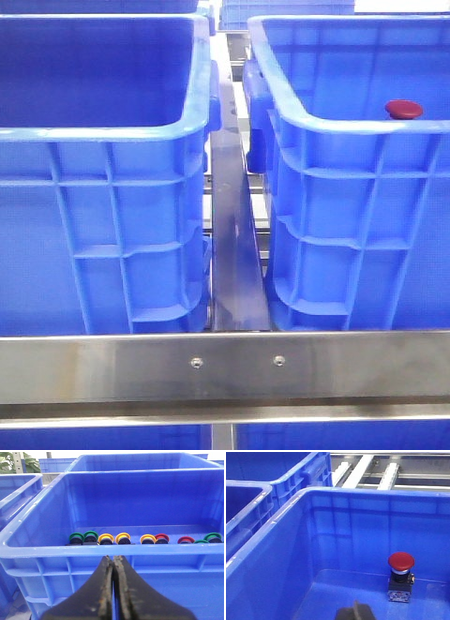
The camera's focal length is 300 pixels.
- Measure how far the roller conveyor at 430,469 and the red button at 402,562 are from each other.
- It's about 0.552 m.
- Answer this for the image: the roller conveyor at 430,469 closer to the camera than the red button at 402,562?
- no
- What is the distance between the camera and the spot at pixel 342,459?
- I'd say 0.932 m.
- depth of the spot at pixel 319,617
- It's 0.438 m away.
